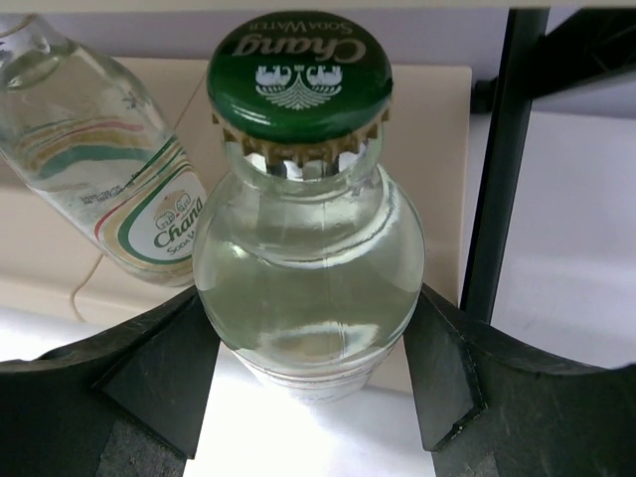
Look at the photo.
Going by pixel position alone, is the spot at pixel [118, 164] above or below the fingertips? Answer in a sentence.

In the camera image, the spot at pixel [118, 164] is above the fingertips.

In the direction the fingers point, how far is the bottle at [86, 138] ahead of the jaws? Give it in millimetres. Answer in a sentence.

Measured along the approach axis, the fingertips are short of the bottle at [86, 138] by 42 millimetres.

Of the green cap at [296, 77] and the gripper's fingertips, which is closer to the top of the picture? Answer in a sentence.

The green cap at [296, 77] is closer to the top edge than the gripper's fingertips.

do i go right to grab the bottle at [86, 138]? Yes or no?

No

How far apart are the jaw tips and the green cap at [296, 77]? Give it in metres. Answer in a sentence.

The distance from the fingertips to the green cap at [296, 77] is 0.10 metres.

